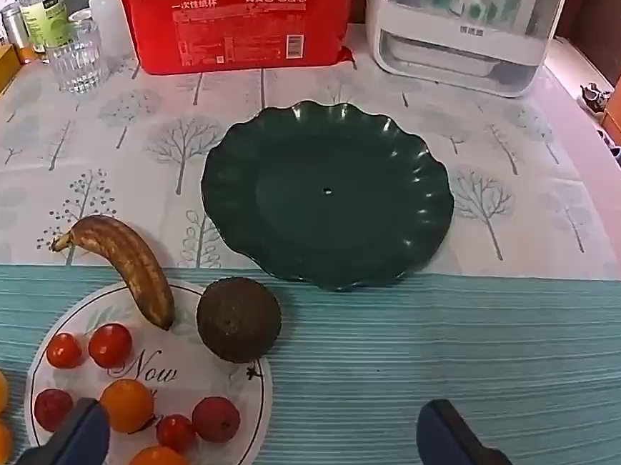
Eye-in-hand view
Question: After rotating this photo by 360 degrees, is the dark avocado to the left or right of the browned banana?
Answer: right

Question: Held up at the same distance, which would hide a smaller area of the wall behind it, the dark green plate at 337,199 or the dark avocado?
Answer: the dark avocado

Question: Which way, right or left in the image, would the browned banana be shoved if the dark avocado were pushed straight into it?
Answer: left

